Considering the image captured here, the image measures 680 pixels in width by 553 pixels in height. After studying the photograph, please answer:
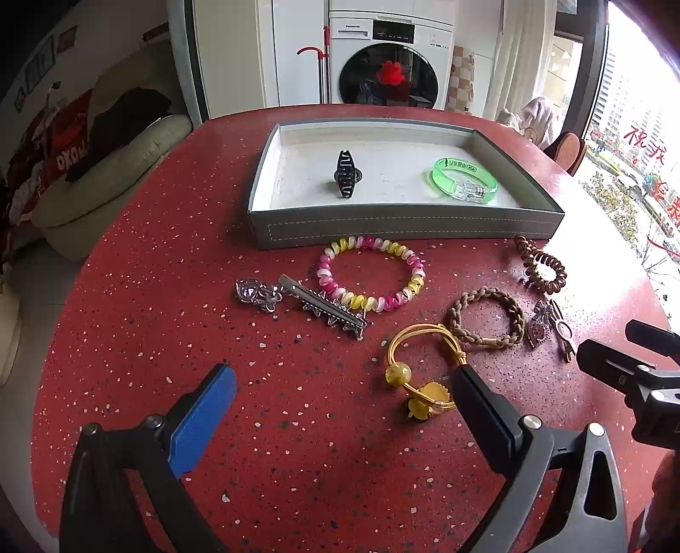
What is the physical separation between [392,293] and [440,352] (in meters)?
0.05

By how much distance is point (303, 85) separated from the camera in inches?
39.38

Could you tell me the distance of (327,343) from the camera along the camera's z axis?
149 mm

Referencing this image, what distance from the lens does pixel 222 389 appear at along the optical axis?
0.309ft

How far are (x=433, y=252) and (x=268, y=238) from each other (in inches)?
4.93

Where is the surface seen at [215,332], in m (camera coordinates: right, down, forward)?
(-0.081, 0.027, 0.151)

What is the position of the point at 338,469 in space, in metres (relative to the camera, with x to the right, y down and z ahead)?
(-0.002, 0.087, 0.107)

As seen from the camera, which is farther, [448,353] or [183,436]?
[448,353]

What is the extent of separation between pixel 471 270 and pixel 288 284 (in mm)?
133

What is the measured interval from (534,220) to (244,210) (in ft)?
0.89

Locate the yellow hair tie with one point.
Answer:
(418, 370)

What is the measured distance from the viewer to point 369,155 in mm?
282

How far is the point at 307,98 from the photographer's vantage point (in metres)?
1.06

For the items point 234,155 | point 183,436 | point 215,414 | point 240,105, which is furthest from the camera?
point 240,105

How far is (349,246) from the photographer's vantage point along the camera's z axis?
0.19 meters

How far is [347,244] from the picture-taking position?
18.8cm

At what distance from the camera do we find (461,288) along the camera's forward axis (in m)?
0.17
